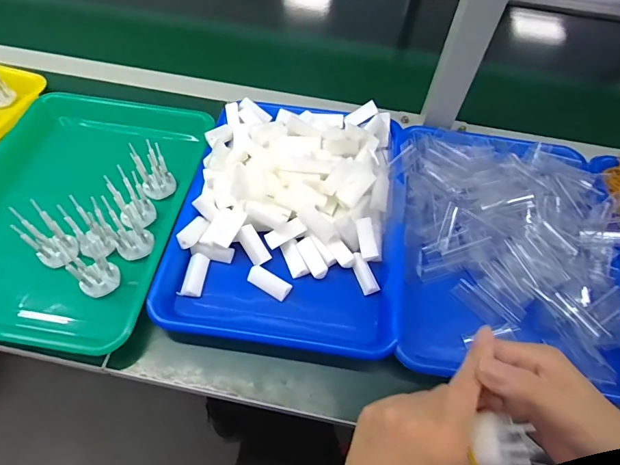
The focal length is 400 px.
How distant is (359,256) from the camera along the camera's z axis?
0.430 m

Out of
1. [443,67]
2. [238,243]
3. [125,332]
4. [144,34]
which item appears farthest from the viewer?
[144,34]

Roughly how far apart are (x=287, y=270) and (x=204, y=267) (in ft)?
0.296

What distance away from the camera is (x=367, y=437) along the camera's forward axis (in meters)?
0.285

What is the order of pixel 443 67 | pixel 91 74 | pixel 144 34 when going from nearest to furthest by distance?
pixel 443 67 → pixel 91 74 → pixel 144 34

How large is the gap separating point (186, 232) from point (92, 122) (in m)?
0.244

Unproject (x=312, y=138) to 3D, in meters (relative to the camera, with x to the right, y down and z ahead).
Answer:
(0.003, -0.119, 0.503)

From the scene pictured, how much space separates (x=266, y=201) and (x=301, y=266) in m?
0.082

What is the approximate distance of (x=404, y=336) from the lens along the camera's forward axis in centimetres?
39.7

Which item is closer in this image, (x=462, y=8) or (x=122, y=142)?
(x=462, y=8)

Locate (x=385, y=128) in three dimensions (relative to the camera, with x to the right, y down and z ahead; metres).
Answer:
(0.097, -0.134, 0.513)

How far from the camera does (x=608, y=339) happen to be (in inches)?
15.18

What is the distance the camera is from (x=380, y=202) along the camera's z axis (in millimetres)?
448

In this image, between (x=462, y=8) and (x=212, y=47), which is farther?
(x=212, y=47)

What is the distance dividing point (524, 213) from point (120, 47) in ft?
3.508

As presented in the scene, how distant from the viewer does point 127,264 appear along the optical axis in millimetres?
437

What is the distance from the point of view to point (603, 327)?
0.391 m

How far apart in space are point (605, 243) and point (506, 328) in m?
0.146

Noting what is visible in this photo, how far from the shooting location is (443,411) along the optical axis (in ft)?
0.859

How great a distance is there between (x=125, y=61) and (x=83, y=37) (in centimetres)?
10.5

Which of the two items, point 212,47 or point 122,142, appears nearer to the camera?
point 122,142

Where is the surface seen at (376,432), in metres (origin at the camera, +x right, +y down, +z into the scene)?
(0.047, 0.142, 0.282)

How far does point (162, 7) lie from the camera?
1.772m
